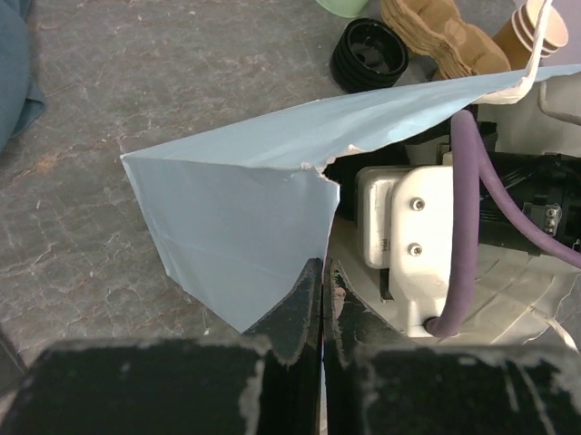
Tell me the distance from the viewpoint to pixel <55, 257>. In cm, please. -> 33.5 centimeters.
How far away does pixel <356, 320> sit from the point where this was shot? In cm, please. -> 8.7 centimeters.
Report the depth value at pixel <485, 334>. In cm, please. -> 21.5 centimeters.
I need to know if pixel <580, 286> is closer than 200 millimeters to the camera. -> No.
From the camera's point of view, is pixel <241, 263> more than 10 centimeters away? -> Yes.
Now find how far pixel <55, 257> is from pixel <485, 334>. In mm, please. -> 325 millimeters.
